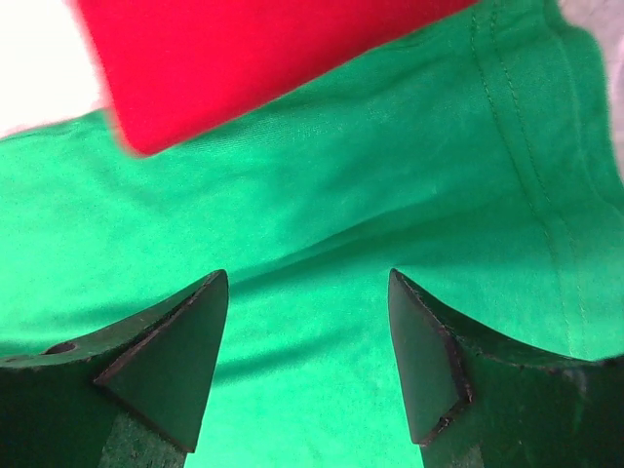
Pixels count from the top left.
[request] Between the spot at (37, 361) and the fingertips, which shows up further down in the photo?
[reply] The spot at (37, 361).
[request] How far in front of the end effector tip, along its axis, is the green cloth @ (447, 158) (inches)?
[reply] ~1.1 in.
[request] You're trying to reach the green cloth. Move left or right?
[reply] Right.
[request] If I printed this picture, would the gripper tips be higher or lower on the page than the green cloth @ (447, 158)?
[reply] Lower.
